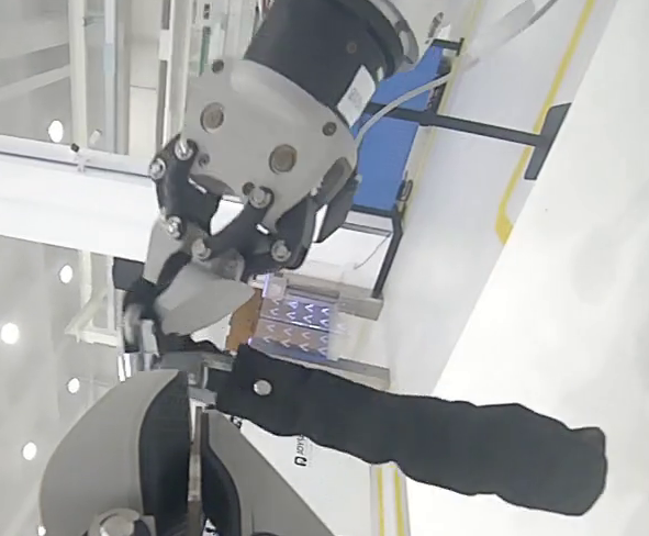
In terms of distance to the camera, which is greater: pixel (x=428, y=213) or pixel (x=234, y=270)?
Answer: Pixel (x=428, y=213)
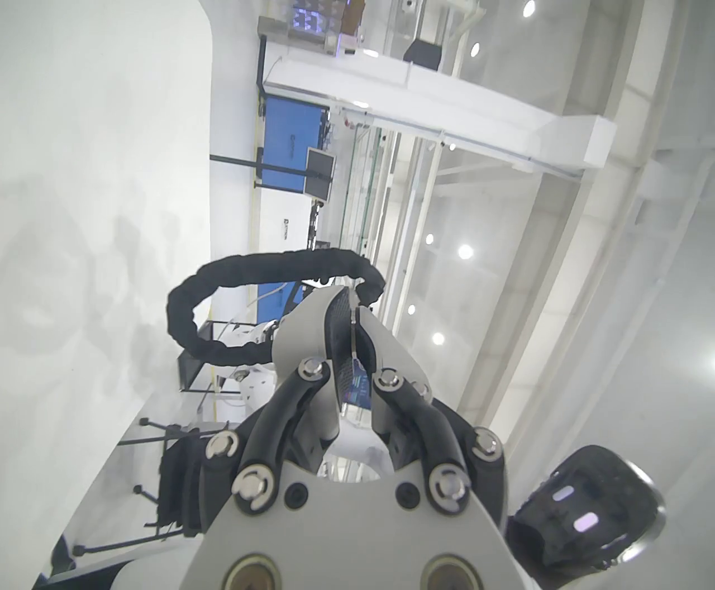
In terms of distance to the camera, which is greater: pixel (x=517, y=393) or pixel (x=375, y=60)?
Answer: Pixel (x=517, y=393)
